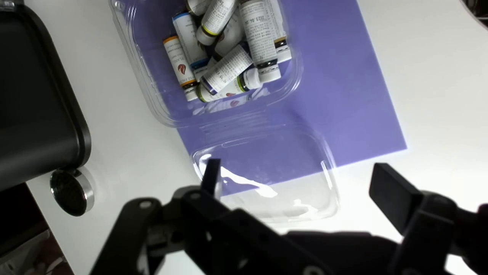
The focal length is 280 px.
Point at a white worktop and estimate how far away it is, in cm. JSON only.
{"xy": [121, 141], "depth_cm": 45.5}
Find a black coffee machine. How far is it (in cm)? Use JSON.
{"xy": [34, 99], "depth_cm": 42.1}
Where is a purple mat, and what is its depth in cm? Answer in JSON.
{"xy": [351, 99], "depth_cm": 29.3}
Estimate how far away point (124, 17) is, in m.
0.374
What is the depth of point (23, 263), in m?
2.490
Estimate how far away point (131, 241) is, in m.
0.089
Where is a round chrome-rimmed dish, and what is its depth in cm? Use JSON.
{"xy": [70, 193], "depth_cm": 50.1}
